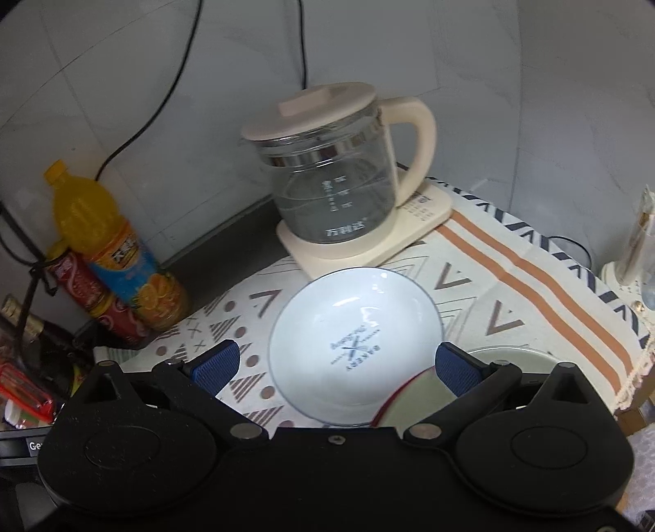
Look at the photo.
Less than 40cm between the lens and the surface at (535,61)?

nope

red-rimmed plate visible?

yep

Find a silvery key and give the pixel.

I can't see the silvery key here.

